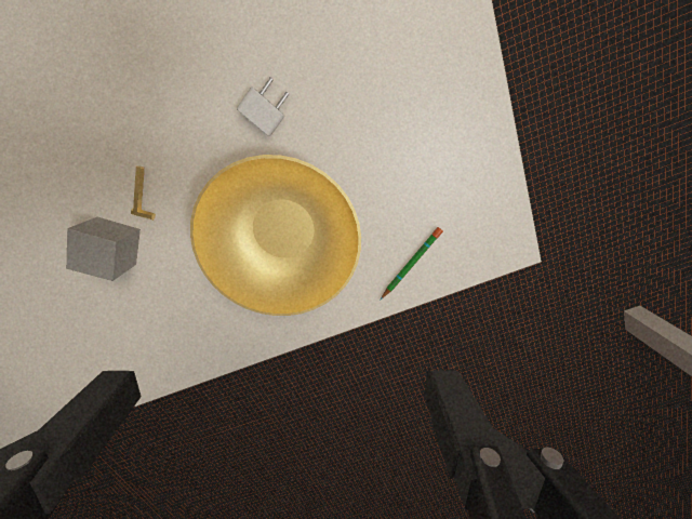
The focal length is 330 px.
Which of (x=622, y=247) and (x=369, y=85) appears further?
(x=622, y=247)

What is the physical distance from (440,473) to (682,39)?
219.6cm

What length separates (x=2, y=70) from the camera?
1.035 feet

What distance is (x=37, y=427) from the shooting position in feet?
1.594

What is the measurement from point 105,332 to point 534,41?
142.0cm

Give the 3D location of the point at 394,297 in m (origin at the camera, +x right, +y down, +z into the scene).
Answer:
(0.061, 0.049, 0.420)

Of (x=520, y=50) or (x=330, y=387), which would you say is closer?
(x=520, y=50)

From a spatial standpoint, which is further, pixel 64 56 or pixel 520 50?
pixel 520 50

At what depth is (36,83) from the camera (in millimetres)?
320

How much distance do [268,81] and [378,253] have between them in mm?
214

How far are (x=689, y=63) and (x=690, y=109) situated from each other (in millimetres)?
159

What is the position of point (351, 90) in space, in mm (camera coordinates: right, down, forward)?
(6, -169, 330)

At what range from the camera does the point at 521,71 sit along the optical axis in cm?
113.6

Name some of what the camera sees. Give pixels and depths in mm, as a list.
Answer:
- bowl (275, 235): 380 mm
- charger (262, 109): 321 mm
- hex key (140, 196): 357 mm
- cube (102, 248): 336 mm
- pencil (413, 261): 393 mm

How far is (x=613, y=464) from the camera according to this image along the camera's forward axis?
1909mm

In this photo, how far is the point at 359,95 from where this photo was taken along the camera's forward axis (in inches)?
13.07

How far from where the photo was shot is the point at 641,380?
5.493ft

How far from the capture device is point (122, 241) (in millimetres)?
347
